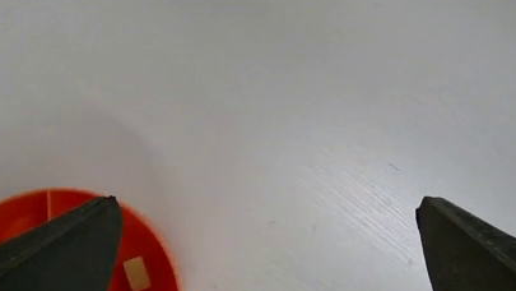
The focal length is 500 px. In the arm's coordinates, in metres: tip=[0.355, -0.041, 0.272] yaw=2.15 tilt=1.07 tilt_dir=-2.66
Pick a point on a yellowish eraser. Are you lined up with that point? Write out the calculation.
Yellowish eraser: pixel (134, 267)
Going straight down, the gripper lands at: (230, 229)
Error right in the image ≈ -0.066 m
Error up in the image ≈ -0.026 m
Image right, in the arm's axes = (cos(yaw), sin(yaw)) = (cos(2.15), sin(2.15)) = (-0.547, 0.837)
Image up, in the arm's axes = (-sin(yaw), cos(yaw)) = (-0.837, -0.547)
Move = error right × image right + error up × image up = -0.066 × (-0.547, 0.837) + (-0.026) × (-0.837, -0.547) = (0.058, -0.041) m
Goal = tip + move = (0.355, -0.041) + (0.058, -0.041) = (0.413, -0.082) m
Length of the move = √(0.058² + (-0.041)²) = 0.071 m
Lined up (within 0.02 m)? 0.071 ≥ 0.02, so no
